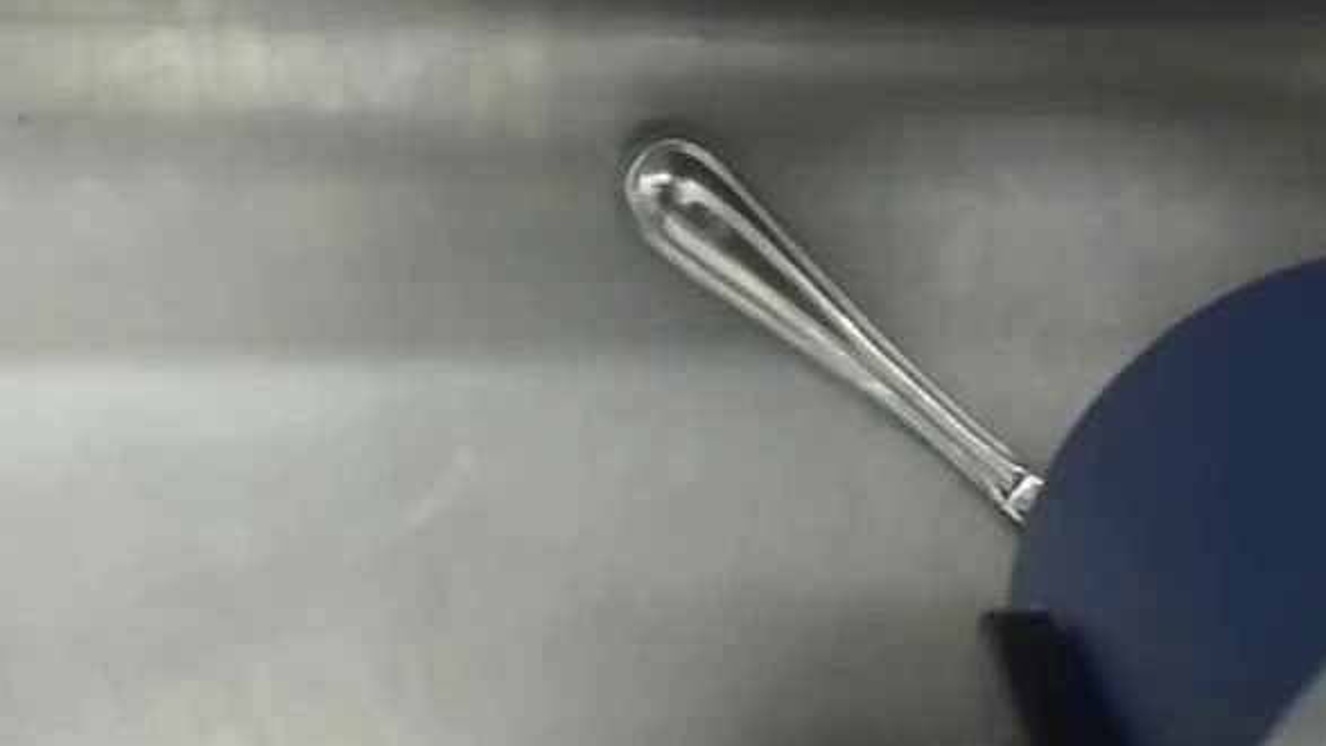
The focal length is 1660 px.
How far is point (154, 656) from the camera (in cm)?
32.1
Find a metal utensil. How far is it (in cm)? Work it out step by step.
Location: (710, 227)
Endpoints: (634, 154), (974, 487)
Span in the image = √((974 - 634)² + (487 - 154)²) = 476 px
True span ≈ 9.8 cm
Depth = focal length × true span / span in the image = 1660 × 9.8 / 476 = 34.2 cm
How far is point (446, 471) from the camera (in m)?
0.323
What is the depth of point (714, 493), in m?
0.336
